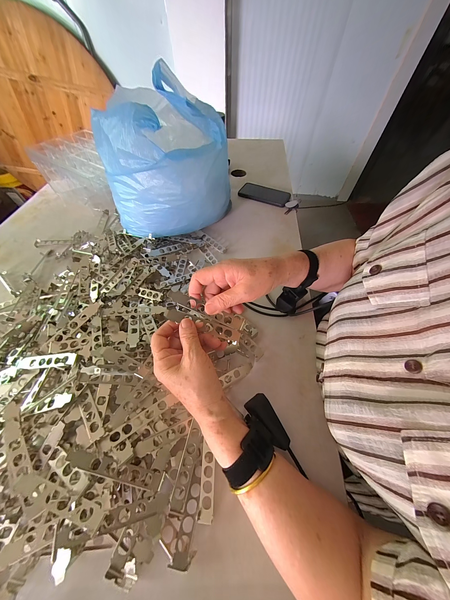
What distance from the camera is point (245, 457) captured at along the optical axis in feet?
0.711

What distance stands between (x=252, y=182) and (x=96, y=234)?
0.526 metres

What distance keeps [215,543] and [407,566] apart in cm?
20.2

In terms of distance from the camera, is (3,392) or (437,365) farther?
(3,392)

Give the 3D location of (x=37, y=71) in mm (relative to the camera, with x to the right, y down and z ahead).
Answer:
(-1142, -1385, 1184)

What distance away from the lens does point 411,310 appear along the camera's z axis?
0.648 ft

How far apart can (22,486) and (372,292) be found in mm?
472

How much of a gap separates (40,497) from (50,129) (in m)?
2.148

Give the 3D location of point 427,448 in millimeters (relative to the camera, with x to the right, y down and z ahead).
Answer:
(151, 111, 146)

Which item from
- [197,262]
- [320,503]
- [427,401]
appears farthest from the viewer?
[197,262]

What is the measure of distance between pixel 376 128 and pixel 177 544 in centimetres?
207.7

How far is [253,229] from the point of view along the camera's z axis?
1.848ft

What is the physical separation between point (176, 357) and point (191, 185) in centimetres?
34.5

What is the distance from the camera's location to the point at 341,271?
1.139 ft

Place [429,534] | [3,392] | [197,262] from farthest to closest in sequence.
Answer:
[197,262]
[3,392]
[429,534]

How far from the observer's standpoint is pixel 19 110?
1305mm

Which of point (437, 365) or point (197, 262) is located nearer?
point (437, 365)

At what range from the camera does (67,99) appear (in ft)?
4.243

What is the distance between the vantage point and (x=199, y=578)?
225mm

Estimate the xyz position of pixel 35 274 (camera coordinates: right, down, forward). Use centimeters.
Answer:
(-46.1, -6.1, 47.3)

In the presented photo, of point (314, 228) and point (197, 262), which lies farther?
point (314, 228)

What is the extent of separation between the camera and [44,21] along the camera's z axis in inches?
40.73

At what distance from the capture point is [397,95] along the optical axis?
3.818ft
